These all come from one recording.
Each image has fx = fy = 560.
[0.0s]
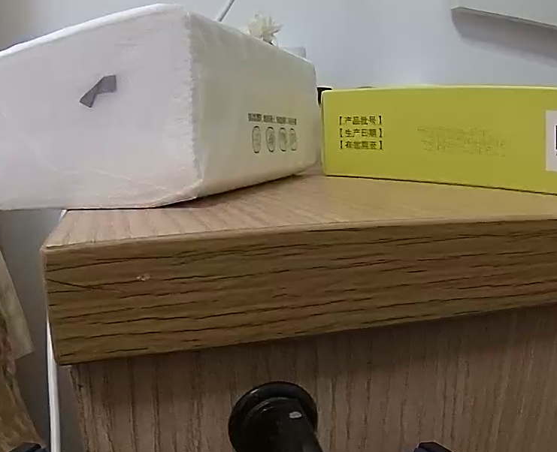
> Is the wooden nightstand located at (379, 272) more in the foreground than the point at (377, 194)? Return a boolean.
true
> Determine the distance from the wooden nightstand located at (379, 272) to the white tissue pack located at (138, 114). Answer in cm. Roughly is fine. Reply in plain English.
The wooden nightstand located at (379, 272) and the white tissue pack located at (138, 114) sit about 8 cm from each other.
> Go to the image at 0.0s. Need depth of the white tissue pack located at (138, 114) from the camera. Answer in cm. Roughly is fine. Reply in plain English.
Judging by eye, the white tissue pack located at (138, 114) is 15 cm from the camera.
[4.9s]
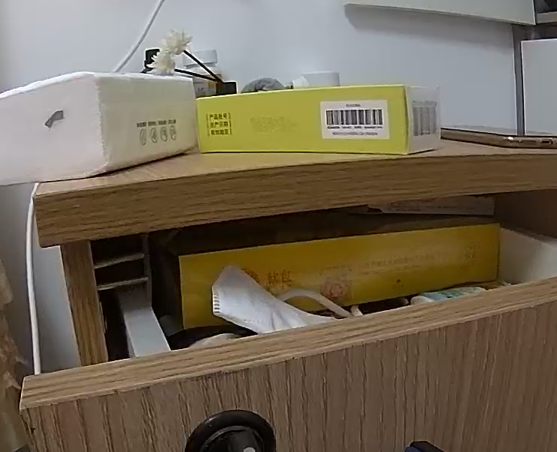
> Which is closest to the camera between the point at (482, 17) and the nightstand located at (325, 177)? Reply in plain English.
Between the nightstand located at (325, 177) and the point at (482, 17), the nearer to the camera turns out to be the nightstand located at (325, 177).
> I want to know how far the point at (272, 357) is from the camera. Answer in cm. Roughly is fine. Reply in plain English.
In camera coordinates, the point at (272, 357) has a depth of 12 cm.
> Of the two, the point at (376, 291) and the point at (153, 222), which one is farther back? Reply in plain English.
Of the point at (376, 291) and the point at (153, 222), the one with the larger depth is the point at (376, 291).
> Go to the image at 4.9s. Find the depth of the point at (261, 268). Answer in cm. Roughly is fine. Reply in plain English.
From the lens, the point at (261, 268) is about 33 cm away.
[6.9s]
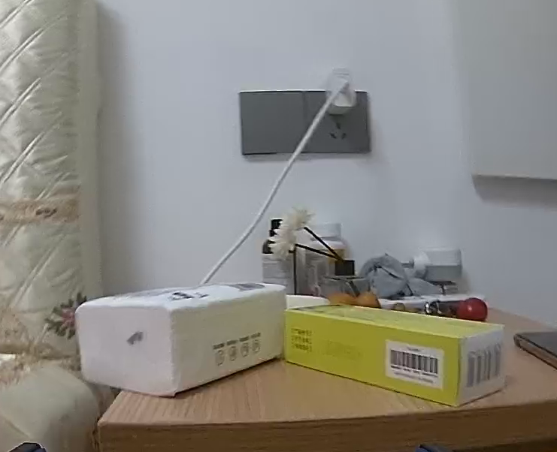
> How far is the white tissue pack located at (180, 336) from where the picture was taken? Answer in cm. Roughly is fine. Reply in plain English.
The distance from the camera to the white tissue pack located at (180, 336) comes out to 33 cm.
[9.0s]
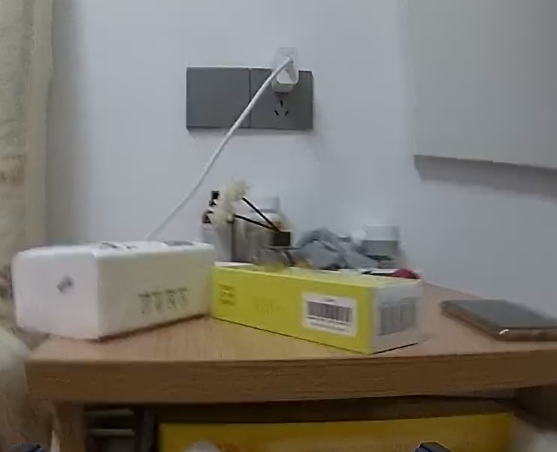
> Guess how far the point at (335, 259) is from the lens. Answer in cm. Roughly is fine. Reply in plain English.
The point at (335, 259) lies at roughly 70 cm from the camera.
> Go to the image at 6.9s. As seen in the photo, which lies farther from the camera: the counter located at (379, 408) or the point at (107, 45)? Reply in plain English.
Comparing the counter located at (379, 408) with the point at (107, 45), the object at greater depth is the point at (107, 45).
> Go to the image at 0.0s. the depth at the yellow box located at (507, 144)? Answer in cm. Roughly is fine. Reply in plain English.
Relative to the camera, the yellow box located at (507, 144) sits at a depth of 20 cm.
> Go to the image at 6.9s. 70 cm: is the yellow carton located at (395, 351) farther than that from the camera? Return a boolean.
false
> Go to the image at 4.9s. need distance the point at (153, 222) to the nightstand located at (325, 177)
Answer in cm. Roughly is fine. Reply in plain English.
The distance from the point at (153, 222) to the nightstand located at (325, 177) is 9 cm.
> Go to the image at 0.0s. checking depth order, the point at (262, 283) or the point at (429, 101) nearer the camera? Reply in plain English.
Comparing how far the point at (262, 283) and the point at (429, 101) are from the camera, the nearer is the point at (262, 283).
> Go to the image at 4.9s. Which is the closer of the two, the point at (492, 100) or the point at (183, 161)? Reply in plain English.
The point at (492, 100) and the point at (183, 161) differ in depth, and the closer of them is the point at (183, 161).
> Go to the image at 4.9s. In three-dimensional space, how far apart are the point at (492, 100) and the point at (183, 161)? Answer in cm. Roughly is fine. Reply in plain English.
The vector from the point at (492, 100) to the point at (183, 161) has a length of 70 cm.
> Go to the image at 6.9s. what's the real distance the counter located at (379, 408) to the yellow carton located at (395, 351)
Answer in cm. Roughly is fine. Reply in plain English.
As the crow flies, the counter located at (379, 408) to the yellow carton located at (395, 351) is 4 cm.
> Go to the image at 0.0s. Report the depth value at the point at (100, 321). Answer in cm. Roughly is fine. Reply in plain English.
From where the picture was taken, the point at (100, 321) is about 11 cm away.
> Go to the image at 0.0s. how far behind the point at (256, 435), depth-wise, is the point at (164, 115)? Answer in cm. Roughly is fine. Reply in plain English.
Depth-wise, the point at (164, 115) exceeds the point at (256, 435) by 2 cm.
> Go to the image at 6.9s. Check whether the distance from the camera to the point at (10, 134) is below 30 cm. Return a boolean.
false
